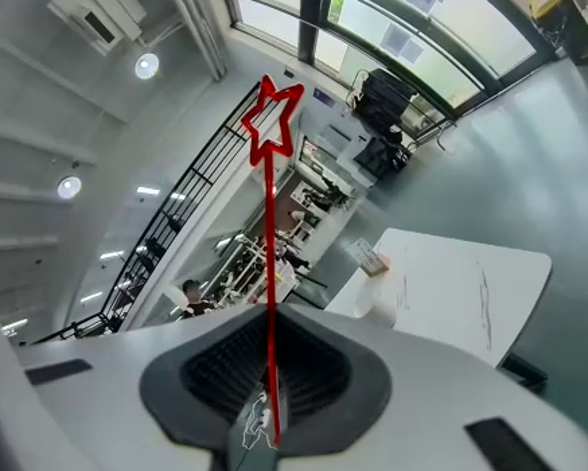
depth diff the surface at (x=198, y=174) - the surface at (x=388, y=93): 2.07 meters.
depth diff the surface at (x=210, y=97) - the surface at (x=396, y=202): 1.32 meters.
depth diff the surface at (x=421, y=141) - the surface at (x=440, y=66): 1.33 meters.
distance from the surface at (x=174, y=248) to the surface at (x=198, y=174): 1.82 meters.
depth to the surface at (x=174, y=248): 4.22 meters.
